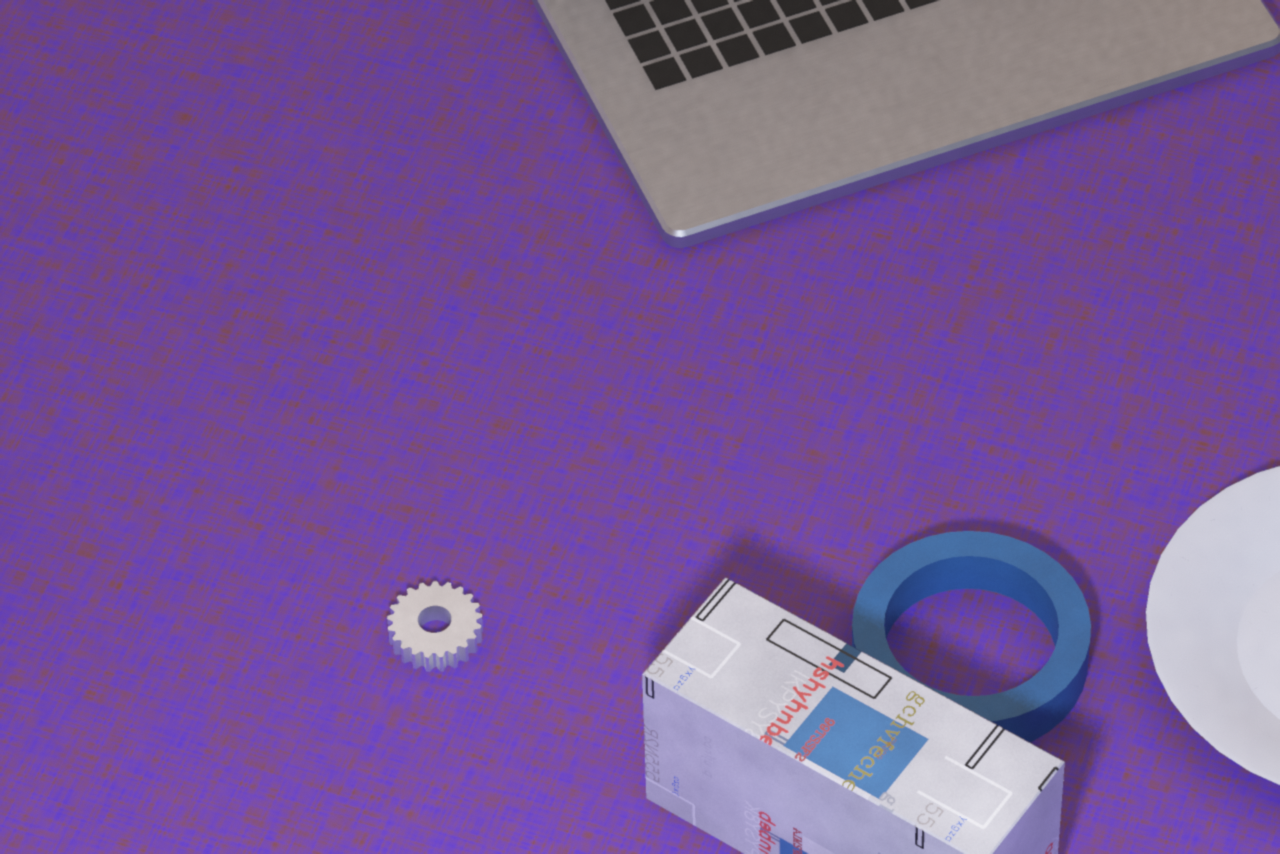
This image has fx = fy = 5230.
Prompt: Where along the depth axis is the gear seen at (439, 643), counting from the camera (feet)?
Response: 7.5

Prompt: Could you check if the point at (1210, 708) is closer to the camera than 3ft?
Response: No

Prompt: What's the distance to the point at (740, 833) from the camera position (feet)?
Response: 7.3

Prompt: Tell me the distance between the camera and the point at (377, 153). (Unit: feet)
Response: 8.2

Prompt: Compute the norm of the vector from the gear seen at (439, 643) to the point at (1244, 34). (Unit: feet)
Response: 1.7

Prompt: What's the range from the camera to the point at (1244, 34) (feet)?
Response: 8.2

